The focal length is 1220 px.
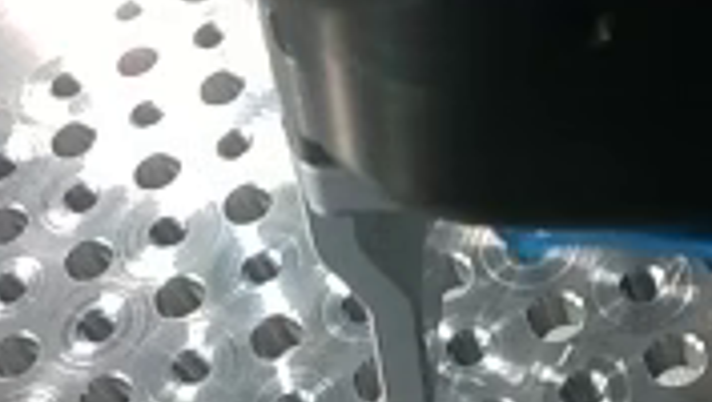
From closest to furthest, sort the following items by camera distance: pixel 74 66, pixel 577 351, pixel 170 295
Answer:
pixel 577 351 → pixel 170 295 → pixel 74 66

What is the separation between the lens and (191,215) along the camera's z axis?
21.8 cm

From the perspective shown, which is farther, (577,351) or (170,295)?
(170,295)

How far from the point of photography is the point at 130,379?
0.201 meters

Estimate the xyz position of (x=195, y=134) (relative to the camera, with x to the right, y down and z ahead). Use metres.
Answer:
(-0.028, -0.011, 0.229)

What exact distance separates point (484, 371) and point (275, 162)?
0.195ft

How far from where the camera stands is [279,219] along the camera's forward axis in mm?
211

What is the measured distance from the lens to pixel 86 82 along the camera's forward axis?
0.804ft

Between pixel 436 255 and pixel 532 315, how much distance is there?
0.066ft

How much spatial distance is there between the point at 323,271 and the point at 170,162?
0.041 metres

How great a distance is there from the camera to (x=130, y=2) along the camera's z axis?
0.255m

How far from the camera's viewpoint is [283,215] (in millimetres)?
212

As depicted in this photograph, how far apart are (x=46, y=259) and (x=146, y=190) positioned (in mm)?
20

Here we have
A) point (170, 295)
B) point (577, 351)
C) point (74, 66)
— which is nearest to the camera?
point (577, 351)

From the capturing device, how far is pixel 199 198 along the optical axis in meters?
0.219

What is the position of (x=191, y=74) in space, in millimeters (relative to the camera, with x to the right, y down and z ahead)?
(-30, -23, 238)

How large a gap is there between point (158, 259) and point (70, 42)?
0.060 meters

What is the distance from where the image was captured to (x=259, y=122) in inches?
8.90

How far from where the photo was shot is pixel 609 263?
0.185 meters

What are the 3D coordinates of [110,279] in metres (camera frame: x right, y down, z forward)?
(-0.041, 0.014, 0.215)

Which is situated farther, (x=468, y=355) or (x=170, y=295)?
(x=170, y=295)
